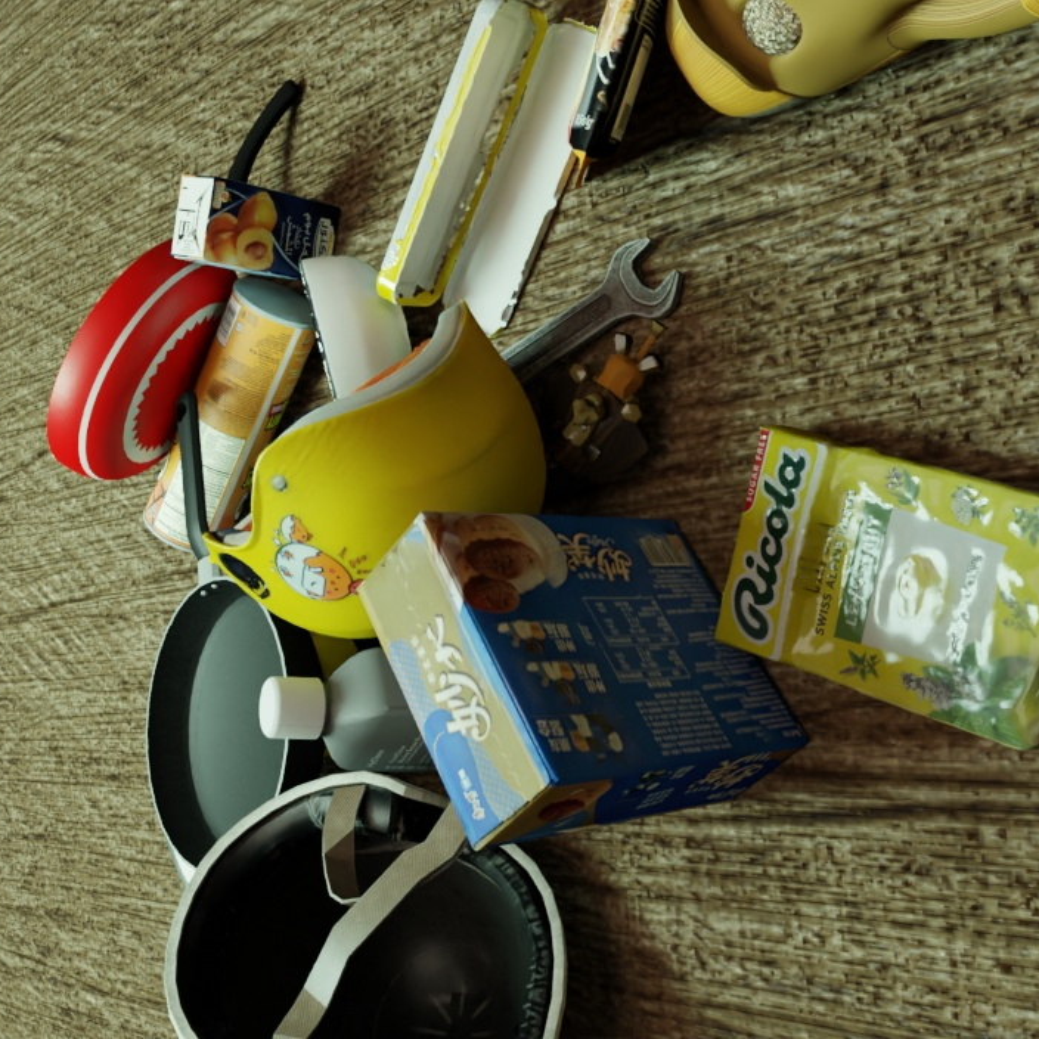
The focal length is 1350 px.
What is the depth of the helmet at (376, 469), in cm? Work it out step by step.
Edges: (246, 592), (520, 383)
Physical size across the view ≈ 21.1 cm
Size in pixels = √((520 − 246)² + (592 − 383)²) = 345 px
Depth = focal length × physical size / size in pixels = 1350 × 21.1 / 345 = 82.6 cm
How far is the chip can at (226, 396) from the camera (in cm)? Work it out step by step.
Edges: (286, 284), (177, 548)
Physical size across the view ≈ 22.8 cm
Size in pixels = √((286 − 177)² + (548 − 284)²) = 286 px
Depth = focal length × physical size / size in pixels = 1350 × 22.8 / 286 = 107.6 cm
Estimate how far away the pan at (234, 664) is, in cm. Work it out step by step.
Edges: (186, 391), (201, 861)
Physical size across the view ≈ 33.8 cm
Size in pixels = √((201 − 186)² + (861 − 391)²) = 470 px
Depth = focal length × physical size / size in pixels = 1350 × 33.8 / 470 = 97.1 cm
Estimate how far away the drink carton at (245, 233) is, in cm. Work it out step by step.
Edges: (175, 213), (333, 247)
Physical size across the view ≈ 12.1 cm
Size in pixels = √((333 − 175)² + (247 − 213)²) = 162 px
Depth = focal length × physical size / size in pixels = 1350 × 12.1 / 162 = 100.8 cm
